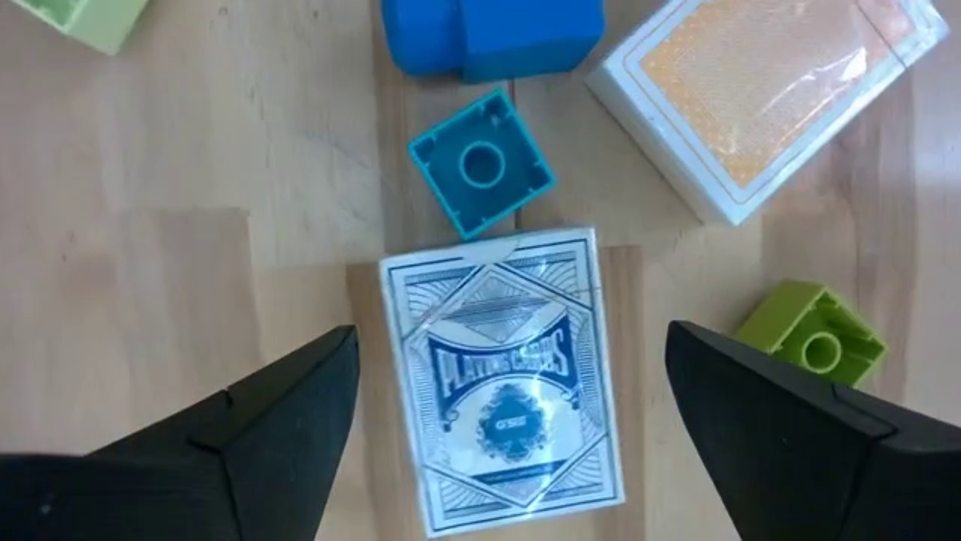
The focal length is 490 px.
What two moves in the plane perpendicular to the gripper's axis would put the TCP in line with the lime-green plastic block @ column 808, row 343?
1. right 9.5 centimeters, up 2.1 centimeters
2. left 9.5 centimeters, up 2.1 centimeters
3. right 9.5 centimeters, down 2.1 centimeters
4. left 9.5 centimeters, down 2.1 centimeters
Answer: 3
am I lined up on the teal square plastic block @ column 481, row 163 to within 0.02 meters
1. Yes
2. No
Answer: 2
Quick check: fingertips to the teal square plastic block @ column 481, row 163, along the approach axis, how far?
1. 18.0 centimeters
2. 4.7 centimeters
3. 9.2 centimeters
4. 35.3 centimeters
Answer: 2
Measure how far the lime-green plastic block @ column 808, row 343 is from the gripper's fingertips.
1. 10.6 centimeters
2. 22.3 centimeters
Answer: 1
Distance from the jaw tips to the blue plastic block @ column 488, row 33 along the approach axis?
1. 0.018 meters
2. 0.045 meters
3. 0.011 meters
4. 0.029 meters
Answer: 2
